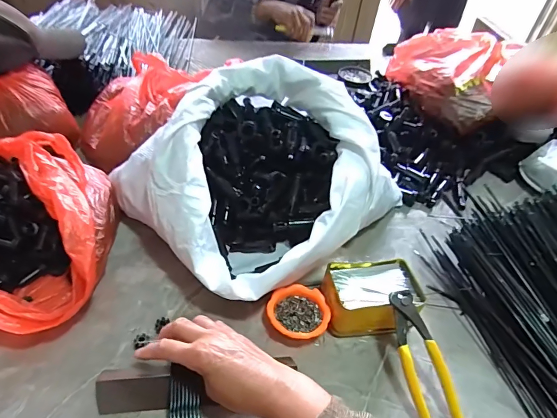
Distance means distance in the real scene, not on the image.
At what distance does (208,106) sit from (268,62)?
0.14 metres

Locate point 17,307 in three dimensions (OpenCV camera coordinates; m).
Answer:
(-0.314, 0.118, 0.436)

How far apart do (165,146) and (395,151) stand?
458 mm

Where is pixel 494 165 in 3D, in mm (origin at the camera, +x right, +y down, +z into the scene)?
(426, -80, 842)

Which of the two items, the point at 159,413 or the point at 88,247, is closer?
the point at 159,413

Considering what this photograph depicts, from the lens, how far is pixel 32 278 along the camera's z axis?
0.50 metres

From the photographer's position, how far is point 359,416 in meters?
0.34

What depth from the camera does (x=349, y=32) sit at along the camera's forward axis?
2.27 meters

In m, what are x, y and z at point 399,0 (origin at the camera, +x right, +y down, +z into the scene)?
(0.630, -1.089, 2.325)

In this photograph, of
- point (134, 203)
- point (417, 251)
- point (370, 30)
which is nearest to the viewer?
point (134, 203)

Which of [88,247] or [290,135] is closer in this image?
[88,247]

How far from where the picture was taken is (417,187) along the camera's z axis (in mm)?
747

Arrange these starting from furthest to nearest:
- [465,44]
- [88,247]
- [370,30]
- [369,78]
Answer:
[370,30], [369,78], [465,44], [88,247]

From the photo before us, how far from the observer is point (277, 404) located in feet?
1.09

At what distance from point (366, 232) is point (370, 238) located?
0.01 meters

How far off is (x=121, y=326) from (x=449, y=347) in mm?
418

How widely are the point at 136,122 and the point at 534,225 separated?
2.065ft

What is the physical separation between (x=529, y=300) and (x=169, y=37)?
1.16 metres

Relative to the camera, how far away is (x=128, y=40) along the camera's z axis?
1.03m

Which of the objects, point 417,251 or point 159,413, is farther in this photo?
point 417,251

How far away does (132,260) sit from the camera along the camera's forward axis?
1.793ft

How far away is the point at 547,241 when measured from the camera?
551 mm

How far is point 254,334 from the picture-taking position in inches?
18.98
